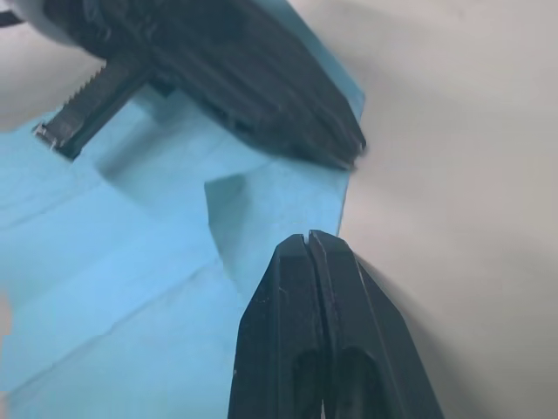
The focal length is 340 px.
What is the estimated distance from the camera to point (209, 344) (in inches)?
3.42

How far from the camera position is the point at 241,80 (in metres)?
0.100

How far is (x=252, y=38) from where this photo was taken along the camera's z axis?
0.329 feet

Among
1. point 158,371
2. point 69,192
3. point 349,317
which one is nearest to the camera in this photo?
point 349,317

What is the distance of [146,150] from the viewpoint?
127 mm

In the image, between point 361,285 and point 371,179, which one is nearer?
point 361,285

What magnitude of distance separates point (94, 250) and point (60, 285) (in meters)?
0.013

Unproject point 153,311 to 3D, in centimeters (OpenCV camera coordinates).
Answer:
(-3.4, 2.8, 9.3)

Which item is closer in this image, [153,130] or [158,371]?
[158,371]

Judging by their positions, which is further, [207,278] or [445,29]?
[445,29]

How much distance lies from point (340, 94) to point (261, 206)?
42 mm

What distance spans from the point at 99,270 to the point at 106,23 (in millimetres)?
72

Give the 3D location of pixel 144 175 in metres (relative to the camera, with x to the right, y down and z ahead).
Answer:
(-0.048, -0.011, 0.121)

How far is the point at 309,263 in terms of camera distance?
75 millimetres

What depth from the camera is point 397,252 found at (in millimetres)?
97

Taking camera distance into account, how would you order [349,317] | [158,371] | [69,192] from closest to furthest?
[349,317] → [158,371] → [69,192]

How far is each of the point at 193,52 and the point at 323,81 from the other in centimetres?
3.9

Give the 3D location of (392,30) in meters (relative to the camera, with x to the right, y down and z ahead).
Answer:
(0.047, -0.074, 0.141)

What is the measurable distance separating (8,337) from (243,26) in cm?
11.1

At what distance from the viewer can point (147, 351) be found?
88mm

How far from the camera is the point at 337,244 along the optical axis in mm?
82

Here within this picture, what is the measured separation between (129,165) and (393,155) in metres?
0.094

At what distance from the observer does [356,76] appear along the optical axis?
13.2 cm
